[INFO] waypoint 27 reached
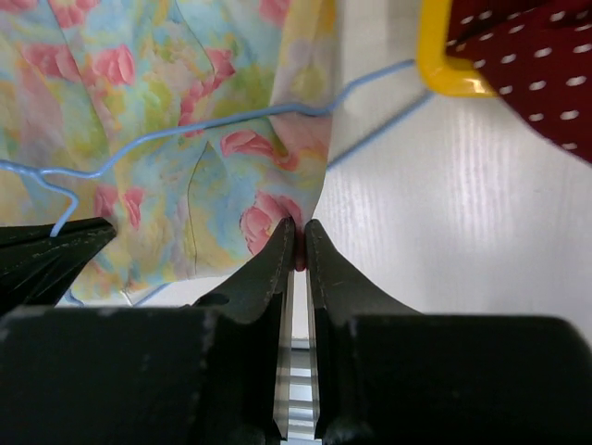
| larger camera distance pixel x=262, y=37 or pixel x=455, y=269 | pixel x=455, y=269 |
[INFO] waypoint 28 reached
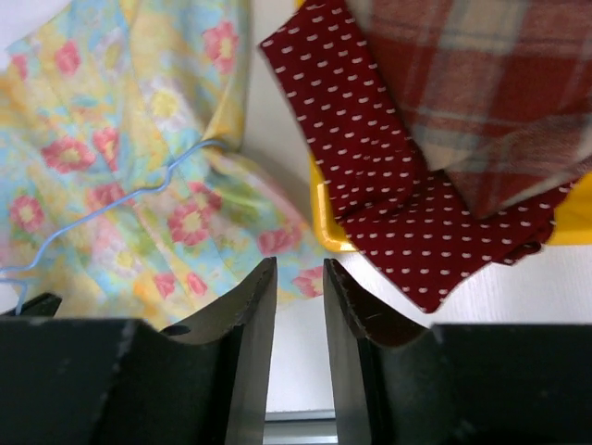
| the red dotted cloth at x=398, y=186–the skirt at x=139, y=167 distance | 0.252 metres |
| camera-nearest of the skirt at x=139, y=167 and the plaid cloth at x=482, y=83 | the plaid cloth |
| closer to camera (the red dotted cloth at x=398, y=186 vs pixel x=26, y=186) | the red dotted cloth at x=398, y=186 |
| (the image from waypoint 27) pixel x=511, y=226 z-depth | 0.230 metres |
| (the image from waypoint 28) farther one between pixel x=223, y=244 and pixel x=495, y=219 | pixel x=223, y=244 |
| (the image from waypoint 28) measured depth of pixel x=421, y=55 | 0.235 metres |
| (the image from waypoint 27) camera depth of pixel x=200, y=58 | 0.221 metres |
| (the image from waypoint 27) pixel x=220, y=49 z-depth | 0.214 metres |
